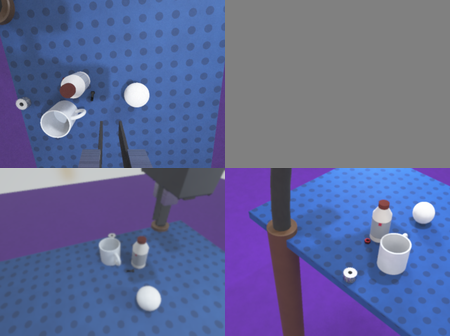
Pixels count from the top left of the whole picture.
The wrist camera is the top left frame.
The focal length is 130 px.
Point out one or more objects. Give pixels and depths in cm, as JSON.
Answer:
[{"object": "bottle", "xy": [75, 85], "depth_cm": 26.9}, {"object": "gear", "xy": [24, 105], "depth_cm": 36.5}, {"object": "bolt", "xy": [92, 95], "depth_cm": 37.3}, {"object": "mug", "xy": [59, 121], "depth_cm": 39.3}, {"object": "ball", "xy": [136, 94], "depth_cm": 31.7}]

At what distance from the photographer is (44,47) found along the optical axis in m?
0.355

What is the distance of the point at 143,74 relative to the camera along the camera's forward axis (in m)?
0.374

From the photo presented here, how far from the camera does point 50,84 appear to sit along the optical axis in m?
0.376

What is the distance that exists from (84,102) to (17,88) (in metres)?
0.211

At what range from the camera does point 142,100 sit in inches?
12.65

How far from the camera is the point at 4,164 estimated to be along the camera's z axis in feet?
4.776

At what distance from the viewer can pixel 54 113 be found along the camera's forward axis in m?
0.389

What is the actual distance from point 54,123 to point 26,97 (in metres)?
0.121

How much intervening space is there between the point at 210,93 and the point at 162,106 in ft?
0.462

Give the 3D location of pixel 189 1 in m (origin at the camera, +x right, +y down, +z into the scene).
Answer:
(0.191, -0.204, 0.340)

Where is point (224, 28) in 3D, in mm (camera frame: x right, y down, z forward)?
(289, -143, 353)

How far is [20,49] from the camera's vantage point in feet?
1.166

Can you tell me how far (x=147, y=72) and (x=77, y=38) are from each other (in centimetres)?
21.8

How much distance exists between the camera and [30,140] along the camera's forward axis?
0.412 m
